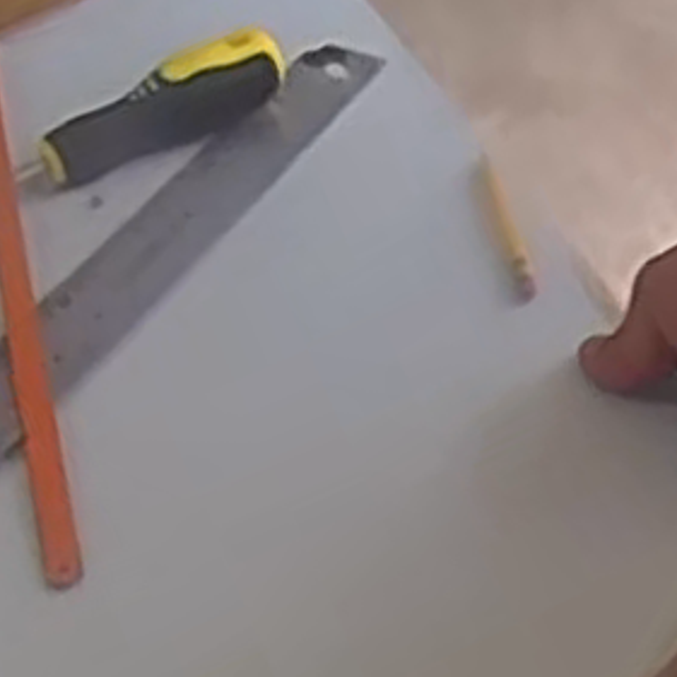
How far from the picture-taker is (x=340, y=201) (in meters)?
0.662

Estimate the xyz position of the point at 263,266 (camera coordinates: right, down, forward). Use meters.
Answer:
(-0.029, -0.028, 0.632)

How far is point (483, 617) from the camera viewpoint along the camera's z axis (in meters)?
0.517

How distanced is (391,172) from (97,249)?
0.127 metres

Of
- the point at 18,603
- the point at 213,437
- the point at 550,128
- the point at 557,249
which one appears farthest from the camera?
the point at 550,128

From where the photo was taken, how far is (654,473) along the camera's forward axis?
53.9cm

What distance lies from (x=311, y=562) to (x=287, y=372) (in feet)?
0.285

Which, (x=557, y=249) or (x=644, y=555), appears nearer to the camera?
(x=644, y=555)

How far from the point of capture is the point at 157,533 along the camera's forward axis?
1.751 ft

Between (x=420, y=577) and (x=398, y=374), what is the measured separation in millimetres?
89

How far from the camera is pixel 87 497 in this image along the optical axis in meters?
0.539

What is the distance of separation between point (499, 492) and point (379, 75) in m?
0.241

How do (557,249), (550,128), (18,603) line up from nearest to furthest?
1. (18,603)
2. (557,249)
3. (550,128)

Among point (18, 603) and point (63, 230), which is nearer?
point (18, 603)

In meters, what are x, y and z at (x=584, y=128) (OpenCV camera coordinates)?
(0.346, -0.293, 2.287)

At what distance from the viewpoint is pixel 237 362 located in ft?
1.948

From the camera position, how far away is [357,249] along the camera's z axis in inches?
25.21

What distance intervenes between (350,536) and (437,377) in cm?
7.7

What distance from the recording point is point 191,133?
685mm

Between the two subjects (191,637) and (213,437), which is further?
(213,437)

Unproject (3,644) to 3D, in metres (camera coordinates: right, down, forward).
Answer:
(-0.107, 0.097, 0.503)

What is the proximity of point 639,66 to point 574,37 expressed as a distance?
0.413 feet

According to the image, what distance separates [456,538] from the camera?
21.13 inches
